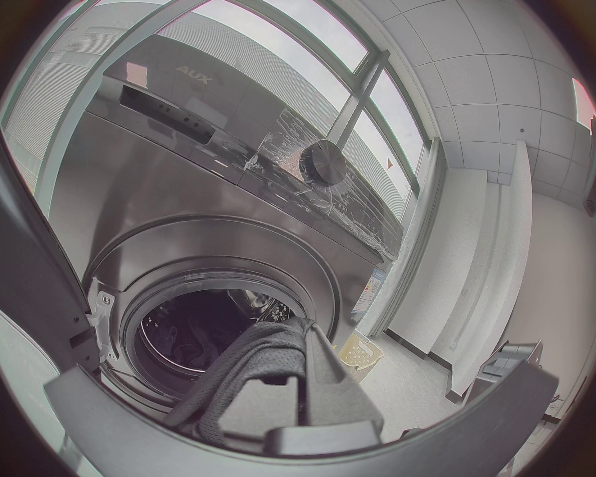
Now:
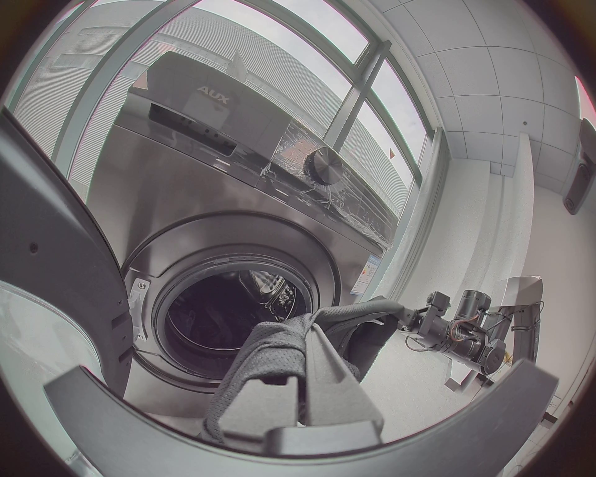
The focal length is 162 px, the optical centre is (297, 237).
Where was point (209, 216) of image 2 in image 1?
[180, 219]
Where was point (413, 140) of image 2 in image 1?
[410, 152]
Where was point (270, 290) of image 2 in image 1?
[262, 304]
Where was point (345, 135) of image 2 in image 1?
[343, 143]
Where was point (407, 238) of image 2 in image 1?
[405, 249]
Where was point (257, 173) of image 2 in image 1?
[241, 167]
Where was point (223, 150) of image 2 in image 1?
[204, 140]
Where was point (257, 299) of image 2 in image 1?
[248, 314]
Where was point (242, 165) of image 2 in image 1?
[223, 157]
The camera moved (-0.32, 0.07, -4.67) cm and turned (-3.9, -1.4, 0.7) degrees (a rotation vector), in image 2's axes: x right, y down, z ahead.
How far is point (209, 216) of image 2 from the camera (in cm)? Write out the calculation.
Match in image 1: (180, 219)
Lens distortion: too large to triangulate
Depth by eye ≈ 19.3 cm
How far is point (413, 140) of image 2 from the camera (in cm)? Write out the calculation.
Match in image 1: (410, 152)
Lens distortion: too large to triangulate
Depth by eye ≈ 160.2 cm
